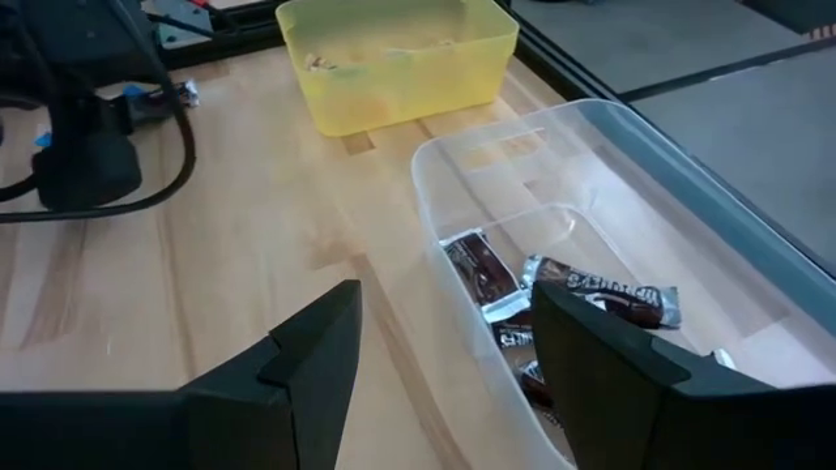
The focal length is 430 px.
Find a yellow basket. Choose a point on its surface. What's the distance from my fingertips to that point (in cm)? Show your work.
Where the fingertips would meet: pixel (457, 304), depth ~ 10.9 cm
Yellow basket: pixel (397, 59), depth ~ 32.3 cm
Forward = object depth - fingertip depth = 32.3 - 10.9 = 21.4 cm
Right of the fingertips ~ -2.4 cm
Down from the fingertips ~ -15.0 cm
Straight-line distance = sqrt(forward**2 + right**2 + down**2) = sqrt(21.4**2 + (-2.4)**2 + (-15.0)**2) = 26.2 cm
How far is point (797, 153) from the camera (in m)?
1.602
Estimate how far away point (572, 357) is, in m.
0.085
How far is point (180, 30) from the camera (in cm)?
42.9
